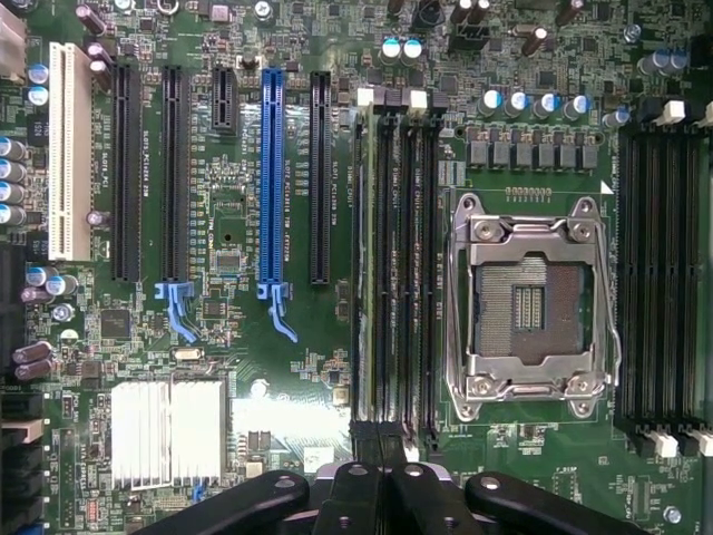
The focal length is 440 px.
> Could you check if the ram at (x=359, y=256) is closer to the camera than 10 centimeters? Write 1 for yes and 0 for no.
0
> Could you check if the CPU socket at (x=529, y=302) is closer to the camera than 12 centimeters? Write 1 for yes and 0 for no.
0
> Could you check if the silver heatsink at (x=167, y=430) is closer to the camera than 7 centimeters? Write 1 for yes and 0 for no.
0
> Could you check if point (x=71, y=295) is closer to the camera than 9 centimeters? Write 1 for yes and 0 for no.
0
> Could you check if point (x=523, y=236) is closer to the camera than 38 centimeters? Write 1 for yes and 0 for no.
1
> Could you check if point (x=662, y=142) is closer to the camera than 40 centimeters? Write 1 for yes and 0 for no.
1
